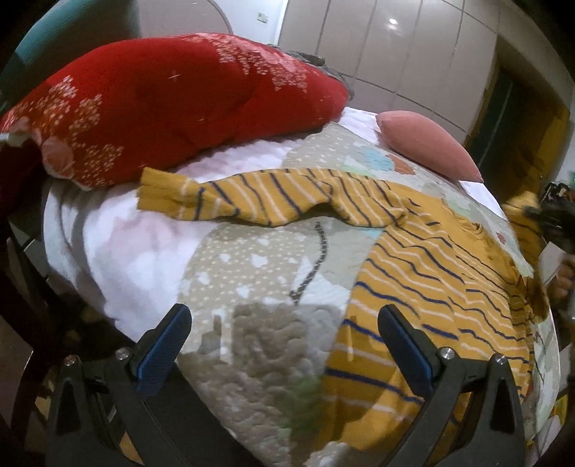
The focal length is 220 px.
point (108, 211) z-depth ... 21.0 centimetres
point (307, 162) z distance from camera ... 38.5 centimetres
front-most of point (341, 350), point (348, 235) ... point (341, 350)
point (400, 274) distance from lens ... 22.7 centimetres
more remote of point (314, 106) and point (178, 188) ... point (314, 106)
